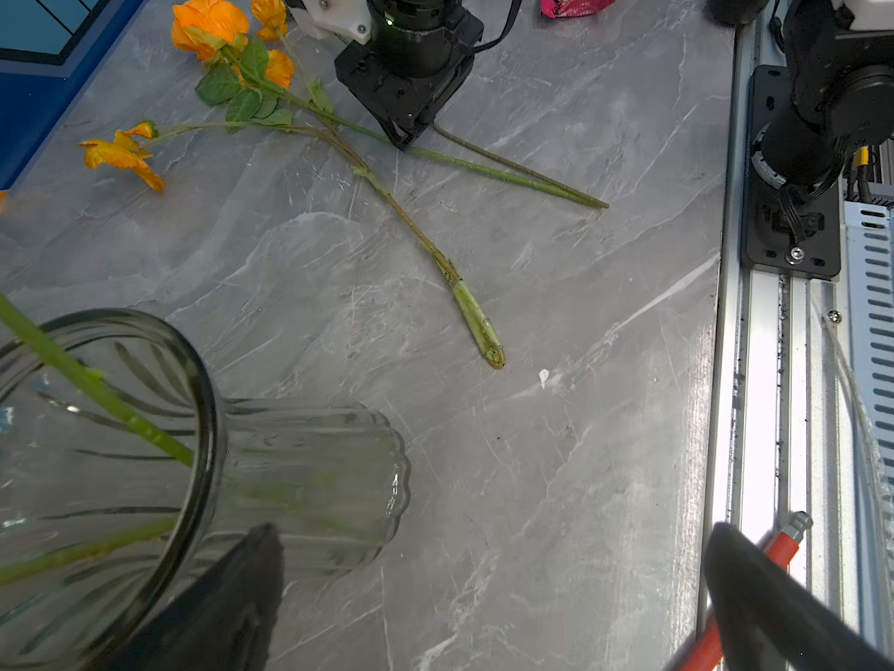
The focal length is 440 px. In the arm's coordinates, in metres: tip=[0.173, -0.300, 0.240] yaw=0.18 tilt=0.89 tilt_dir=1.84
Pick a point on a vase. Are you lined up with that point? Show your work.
Vase: pixel (50, 520)
Spot straight below the gripper: (527, 521)
Offset right in the image ≈ -0.156 m
Offset up in the image ≈ 0.006 m
Image right, in the arm's axes = (cos(yaw), sin(yaw)) = (cos(0.18), sin(0.18)) = (0.984, 0.179)
Image up, in the arm's axes = (-sin(yaw), cos(yaw)) = (-0.179, 0.984)
Move = offset right × image right + offset up × image up = -0.156 × (0.984, 0.179) + 0.006 × (-0.179, 0.984) = (-0.155, -0.022) m
Target = tip + move = (0.173, -0.300) + (-0.155, -0.022) = (0.018, -0.322) m
Distance to move = √((-0.155)² + (-0.022)²) = 0.157 m
Lined up (within 0.02 m)? 0.157 ≥ 0.02, so no
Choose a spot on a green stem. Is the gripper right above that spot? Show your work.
Green stem: pixel (32, 338)
Spot straight below the gripper: (527, 521)
Offset right in the image ≈ -0.144 m
Offset up in the image ≈ 0.055 m
Image right, in the arm's axes = (cos(yaw), sin(yaw)) = (cos(0.18), sin(0.18)) = (0.984, 0.179)
Image up, in the arm's axes = (-sin(yaw), cos(yaw)) = (-0.179, 0.984)
Move = offset right × image right + offset up × image up = -0.144 × (0.984, 0.179) + 0.055 × (-0.179, 0.984) = (-0.152, 0.028) m
Target = tip + move = (0.173, -0.300) + (-0.152, 0.028) = (0.021, -0.272) m
Distance to move = √((-0.152)² + 0.028²) = 0.155 m
Lined up (within 0.02 m)? 0.155 ≥ 0.02, so no
